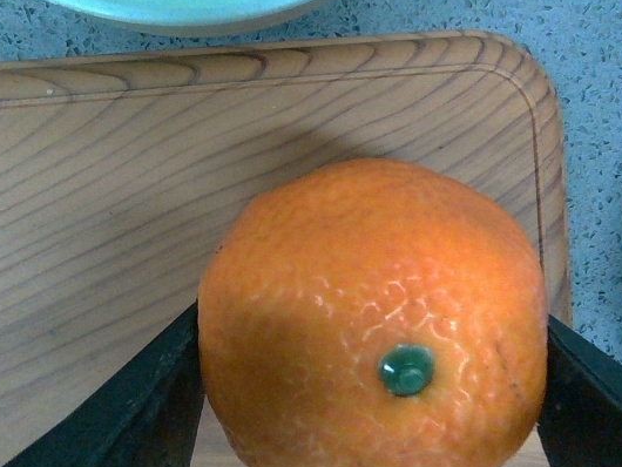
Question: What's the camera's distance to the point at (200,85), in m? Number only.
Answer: 0.135

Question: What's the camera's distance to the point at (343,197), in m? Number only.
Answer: 0.081

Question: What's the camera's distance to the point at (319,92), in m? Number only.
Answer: 0.138

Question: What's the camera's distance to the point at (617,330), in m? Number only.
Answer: 0.162

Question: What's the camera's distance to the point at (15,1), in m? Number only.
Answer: 0.139

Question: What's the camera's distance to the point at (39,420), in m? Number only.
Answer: 0.136

